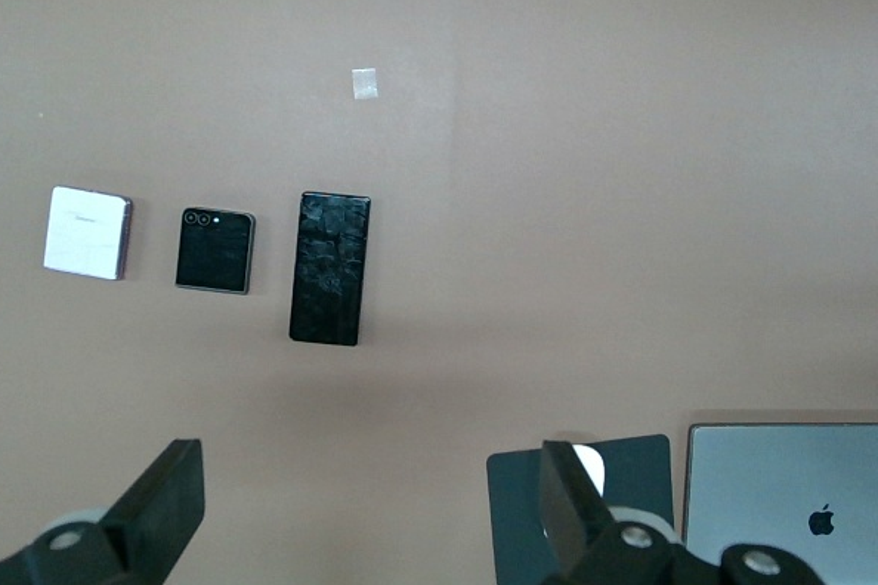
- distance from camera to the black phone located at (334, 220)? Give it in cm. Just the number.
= 59
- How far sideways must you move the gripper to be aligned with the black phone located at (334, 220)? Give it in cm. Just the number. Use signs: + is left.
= 7
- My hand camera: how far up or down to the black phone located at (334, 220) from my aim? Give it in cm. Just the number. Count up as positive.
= 4
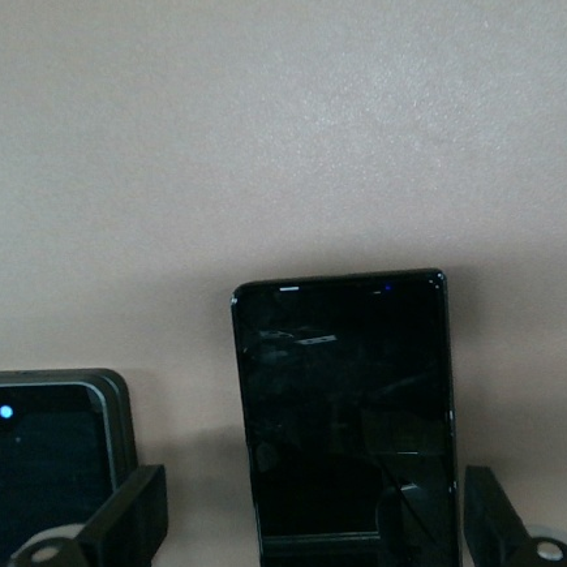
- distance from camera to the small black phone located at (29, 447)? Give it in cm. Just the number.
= 17
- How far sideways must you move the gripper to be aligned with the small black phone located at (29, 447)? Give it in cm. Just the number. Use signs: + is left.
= 10
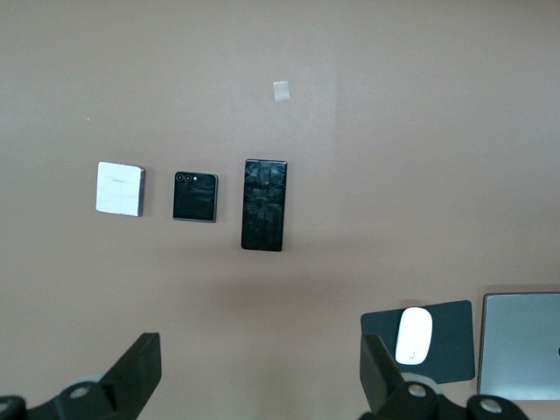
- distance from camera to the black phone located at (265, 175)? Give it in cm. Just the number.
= 58
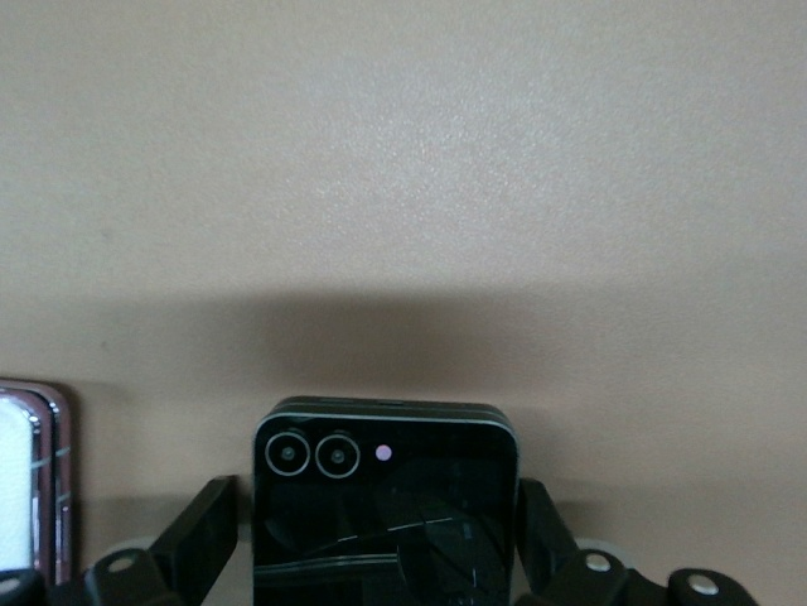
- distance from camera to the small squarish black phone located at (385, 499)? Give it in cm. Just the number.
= 13
